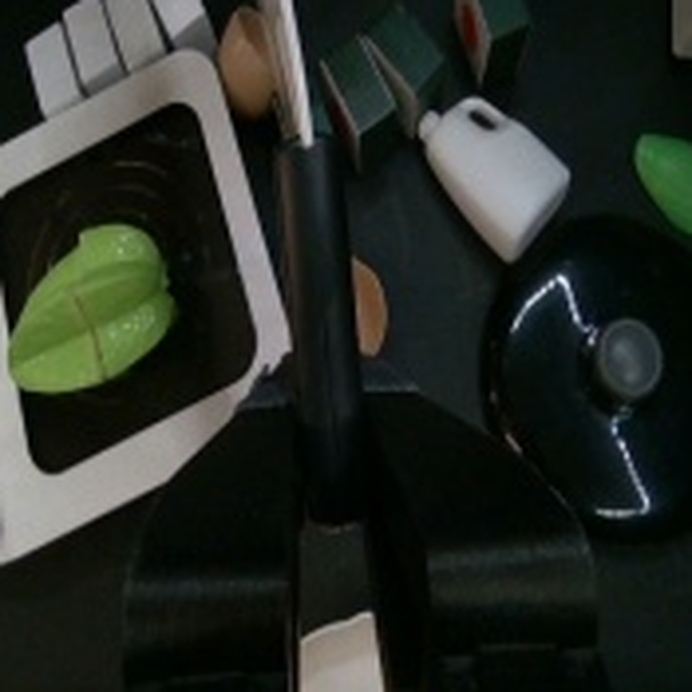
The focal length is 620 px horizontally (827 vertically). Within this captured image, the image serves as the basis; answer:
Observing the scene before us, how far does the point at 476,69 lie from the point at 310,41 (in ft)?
0.289

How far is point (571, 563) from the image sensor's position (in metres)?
0.076

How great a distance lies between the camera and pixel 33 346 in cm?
26.1

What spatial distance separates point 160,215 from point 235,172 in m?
0.042

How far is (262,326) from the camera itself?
288 millimetres

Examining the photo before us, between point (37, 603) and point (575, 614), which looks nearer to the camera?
point (575, 614)

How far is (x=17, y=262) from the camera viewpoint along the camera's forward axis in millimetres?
302

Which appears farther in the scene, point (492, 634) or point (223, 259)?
point (223, 259)

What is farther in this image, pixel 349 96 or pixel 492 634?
pixel 349 96

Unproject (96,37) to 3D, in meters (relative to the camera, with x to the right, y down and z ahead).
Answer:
(-0.133, -0.124, 0.315)

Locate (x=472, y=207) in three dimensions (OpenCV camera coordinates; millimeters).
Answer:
(58, -49, 292)

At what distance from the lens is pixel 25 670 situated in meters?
0.279

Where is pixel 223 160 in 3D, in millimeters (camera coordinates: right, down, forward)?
(-61, -70, 303)

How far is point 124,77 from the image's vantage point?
1.037 feet

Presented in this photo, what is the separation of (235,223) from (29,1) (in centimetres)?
18.0

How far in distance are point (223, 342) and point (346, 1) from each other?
0.155 metres

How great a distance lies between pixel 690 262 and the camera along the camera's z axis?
0.935 ft

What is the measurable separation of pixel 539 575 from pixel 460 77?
0.901ft

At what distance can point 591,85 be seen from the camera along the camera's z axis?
313 millimetres

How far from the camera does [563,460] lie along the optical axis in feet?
0.911

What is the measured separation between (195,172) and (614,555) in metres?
0.234
